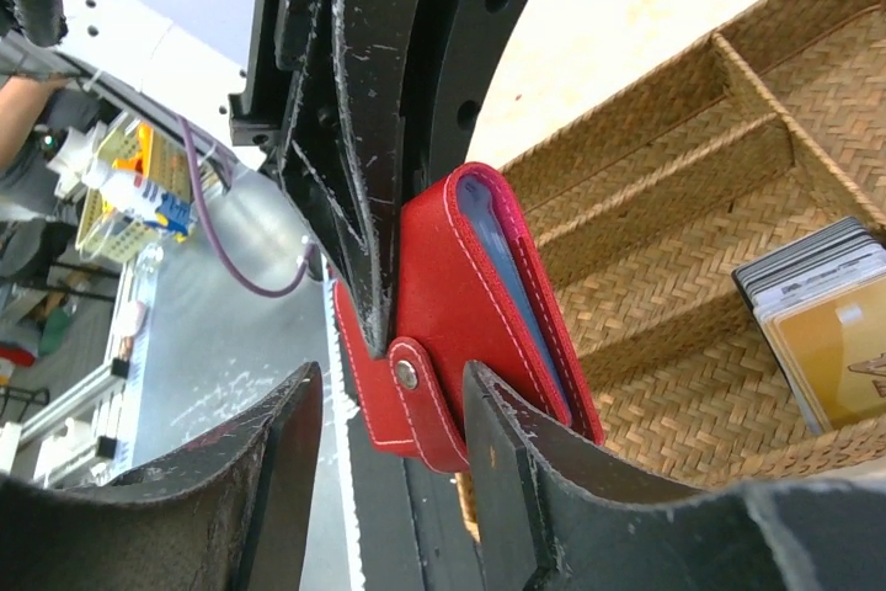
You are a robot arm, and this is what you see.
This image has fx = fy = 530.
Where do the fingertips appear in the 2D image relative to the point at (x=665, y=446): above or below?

The fingertips appear above the point at (x=665, y=446) in the 2D image.

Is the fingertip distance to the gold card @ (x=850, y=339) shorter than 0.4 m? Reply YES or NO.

YES

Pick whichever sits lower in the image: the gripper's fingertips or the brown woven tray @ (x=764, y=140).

The gripper's fingertips are lower in the image.

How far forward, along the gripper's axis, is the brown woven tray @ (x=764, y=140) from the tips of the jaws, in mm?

Looks like 188 mm.

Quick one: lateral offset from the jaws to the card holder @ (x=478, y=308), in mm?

Just about 22 mm to the right.

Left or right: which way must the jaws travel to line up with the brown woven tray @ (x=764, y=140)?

Right.

